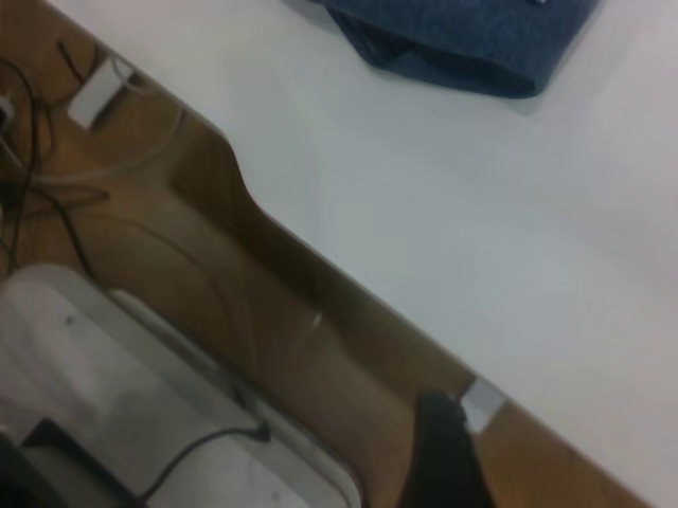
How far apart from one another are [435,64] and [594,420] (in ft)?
0.76

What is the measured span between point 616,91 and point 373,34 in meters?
0.15

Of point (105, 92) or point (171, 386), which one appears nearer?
point (171, 386)

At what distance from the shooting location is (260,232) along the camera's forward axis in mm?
1125

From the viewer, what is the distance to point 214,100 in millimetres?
419

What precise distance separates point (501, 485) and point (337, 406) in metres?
0.28

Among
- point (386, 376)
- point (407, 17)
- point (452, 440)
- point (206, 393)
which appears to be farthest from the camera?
point (386, 376)

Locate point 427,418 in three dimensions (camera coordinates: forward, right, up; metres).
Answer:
(0.109, 0.016, -0.027)

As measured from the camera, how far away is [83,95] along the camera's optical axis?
47.07 inches

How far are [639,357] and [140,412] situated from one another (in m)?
0.53

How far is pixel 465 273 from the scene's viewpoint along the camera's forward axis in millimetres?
393

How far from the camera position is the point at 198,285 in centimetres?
112.3

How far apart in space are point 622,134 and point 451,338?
16.4 cm

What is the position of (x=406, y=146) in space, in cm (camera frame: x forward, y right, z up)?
(41.0, 4.6, 7.2)

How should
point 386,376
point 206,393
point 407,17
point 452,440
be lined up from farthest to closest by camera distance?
point 386,376
point 206,393
point 407,17
point 452,440

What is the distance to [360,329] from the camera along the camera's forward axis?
1080 mm

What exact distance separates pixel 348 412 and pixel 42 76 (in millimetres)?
835

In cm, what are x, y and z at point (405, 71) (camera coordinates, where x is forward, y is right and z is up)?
(40.9, 4.6, 11.9)

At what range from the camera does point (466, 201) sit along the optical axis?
40.2 cm

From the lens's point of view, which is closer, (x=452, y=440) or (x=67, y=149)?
(x=452, y=440)

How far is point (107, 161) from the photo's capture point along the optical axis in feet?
3.87

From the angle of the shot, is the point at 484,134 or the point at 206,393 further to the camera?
the point at 206,393

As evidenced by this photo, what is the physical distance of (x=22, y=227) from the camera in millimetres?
1178
